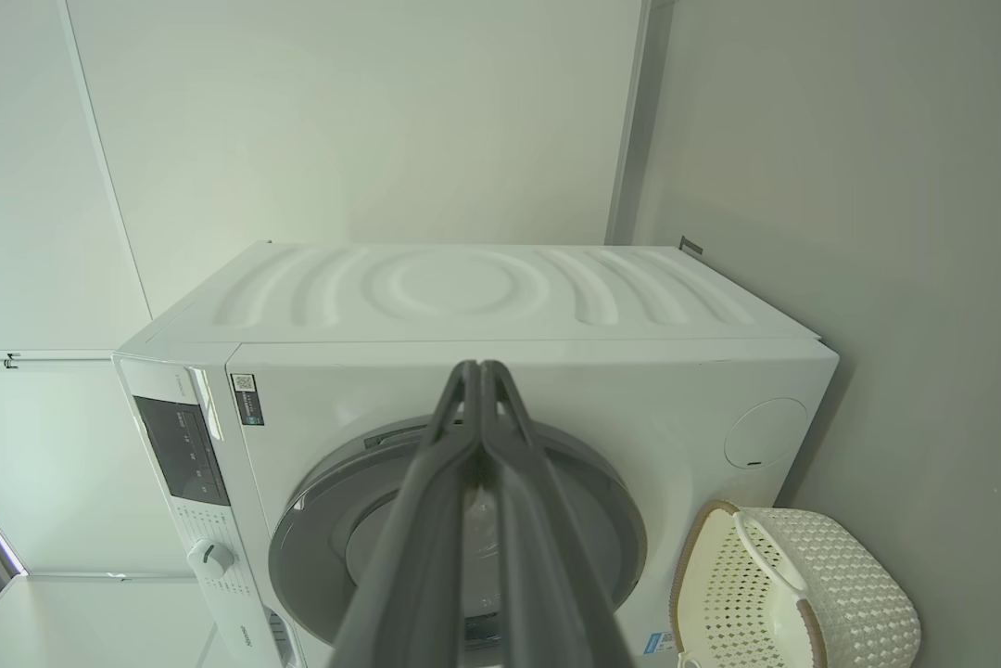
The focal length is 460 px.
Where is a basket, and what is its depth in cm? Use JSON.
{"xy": [854, 558], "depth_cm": 43.1}
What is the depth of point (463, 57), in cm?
84.1
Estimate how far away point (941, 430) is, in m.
0.389
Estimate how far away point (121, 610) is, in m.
1.207
